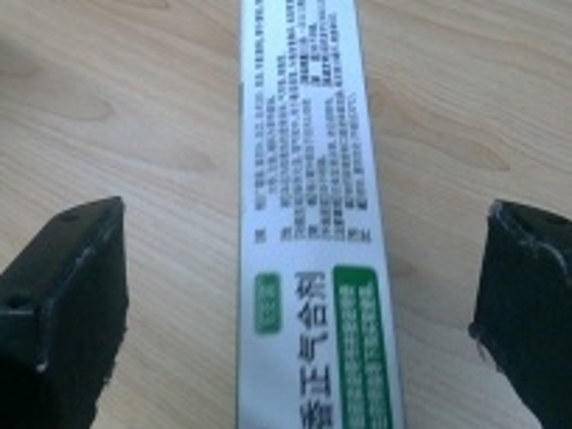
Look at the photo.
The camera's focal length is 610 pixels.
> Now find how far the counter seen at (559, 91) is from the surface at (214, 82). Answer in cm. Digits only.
14.0
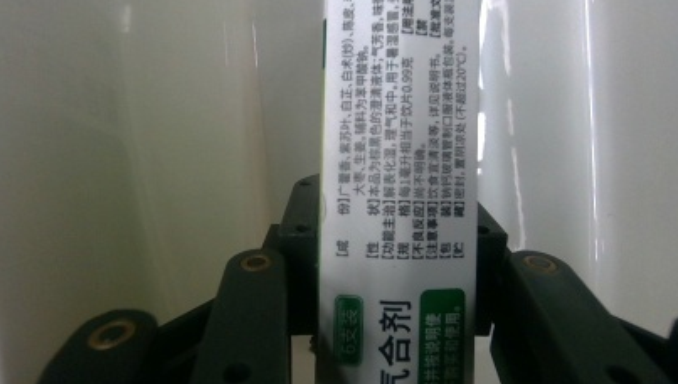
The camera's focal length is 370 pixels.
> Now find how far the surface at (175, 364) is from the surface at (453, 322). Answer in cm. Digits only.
5.1
